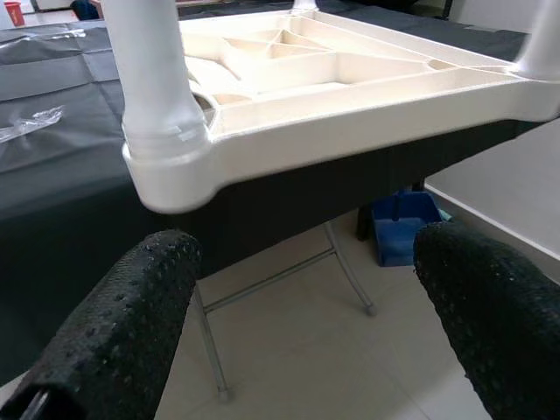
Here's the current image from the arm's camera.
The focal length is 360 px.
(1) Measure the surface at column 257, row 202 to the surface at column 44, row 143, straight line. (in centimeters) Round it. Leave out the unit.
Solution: 18
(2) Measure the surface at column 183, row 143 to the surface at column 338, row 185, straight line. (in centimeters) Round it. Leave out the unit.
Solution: 16
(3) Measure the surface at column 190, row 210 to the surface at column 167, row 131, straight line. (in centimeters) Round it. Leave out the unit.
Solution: 6
